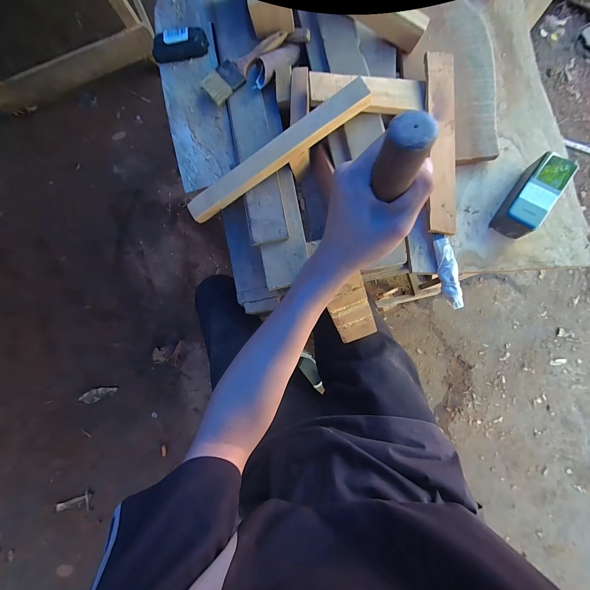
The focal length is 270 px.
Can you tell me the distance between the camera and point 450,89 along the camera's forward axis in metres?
0.47

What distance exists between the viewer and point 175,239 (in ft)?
3.97

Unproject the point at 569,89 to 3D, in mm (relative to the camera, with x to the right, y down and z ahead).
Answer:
(1124, -841, 1101)

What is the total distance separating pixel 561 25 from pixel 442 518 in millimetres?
1867

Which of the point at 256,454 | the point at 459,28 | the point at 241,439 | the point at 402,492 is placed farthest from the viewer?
the point at 459,28

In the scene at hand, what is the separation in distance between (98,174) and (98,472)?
1.31 metres

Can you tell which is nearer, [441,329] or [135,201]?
[441,329]

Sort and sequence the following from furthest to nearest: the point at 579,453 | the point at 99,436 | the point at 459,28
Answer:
the point at 99,436
the point at 579,453
the point at 459,28

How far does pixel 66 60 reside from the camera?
111.3 cm

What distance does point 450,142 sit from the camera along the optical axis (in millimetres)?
462

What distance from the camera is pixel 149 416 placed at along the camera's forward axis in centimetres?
114.4

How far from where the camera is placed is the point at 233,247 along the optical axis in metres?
0.54

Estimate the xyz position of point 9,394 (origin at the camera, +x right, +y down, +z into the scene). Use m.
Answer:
(-1.277, 0.446, 1.203)

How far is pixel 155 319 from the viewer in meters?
1.19

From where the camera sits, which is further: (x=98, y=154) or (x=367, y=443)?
(x=98, y=154)

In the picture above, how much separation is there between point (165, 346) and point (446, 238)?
1.11 m

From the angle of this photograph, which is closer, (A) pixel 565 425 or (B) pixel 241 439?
(B) pixel 241 439

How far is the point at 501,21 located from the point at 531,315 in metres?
0.95

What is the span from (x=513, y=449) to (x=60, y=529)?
71.76 inches

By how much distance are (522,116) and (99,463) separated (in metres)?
1.74

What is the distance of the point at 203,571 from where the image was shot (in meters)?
0.22

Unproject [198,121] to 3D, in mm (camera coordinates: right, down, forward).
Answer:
(-184, -332, 514)

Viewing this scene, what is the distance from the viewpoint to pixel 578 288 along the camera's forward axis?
1.03 meters
